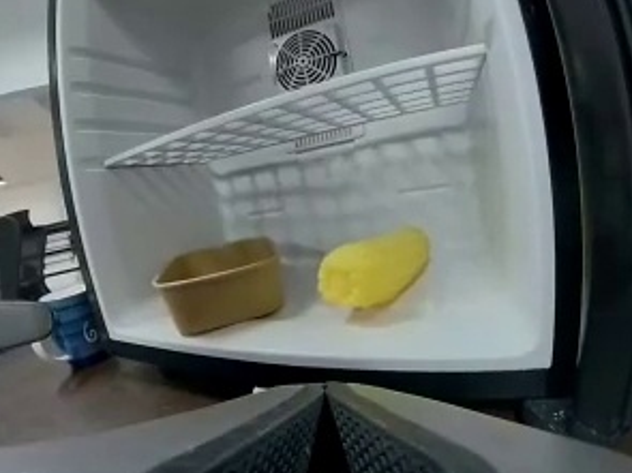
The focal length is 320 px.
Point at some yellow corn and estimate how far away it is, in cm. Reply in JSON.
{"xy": [373, 266], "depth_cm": 22.8}
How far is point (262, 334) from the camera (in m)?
0.241
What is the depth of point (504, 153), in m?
0.179
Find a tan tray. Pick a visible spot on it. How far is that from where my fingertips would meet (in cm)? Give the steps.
Where the fingertips would meet: at (307, 367), depth ≈ 10.7 cm
Tan tray: at (223, 285), depth ≈ 25.2 cm
Ahead = object depth − fingertip depth = 25.2 − 10.7 = 14.5 cm
Right of the fingertips ≈ -7.6 cm
Down from the fingertips ≈ 0.4 cm
Straight-line distance = √(ahead² + right² + down²) = √(14.5² + (-7.6)² + 0.4²) = 16.4 cm
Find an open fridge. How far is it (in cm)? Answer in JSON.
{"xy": [498, 52], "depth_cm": 15.2}
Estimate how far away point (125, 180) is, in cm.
32.7
